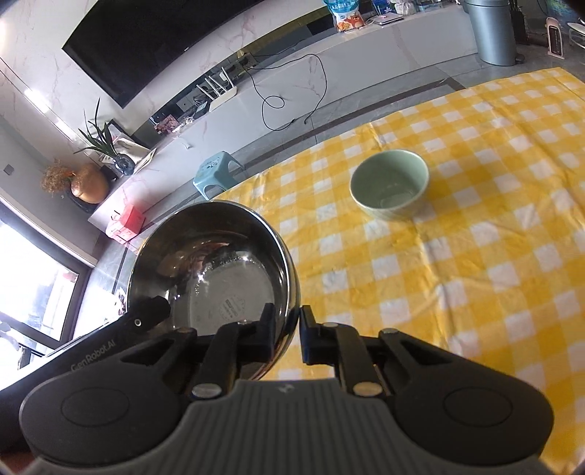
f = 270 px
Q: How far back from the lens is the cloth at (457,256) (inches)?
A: Approximately 10.3 inches.
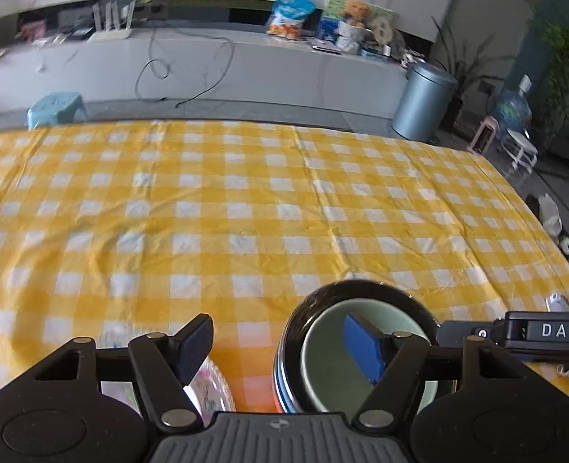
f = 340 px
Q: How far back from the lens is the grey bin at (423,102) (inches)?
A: Approximately 59.6 inches.
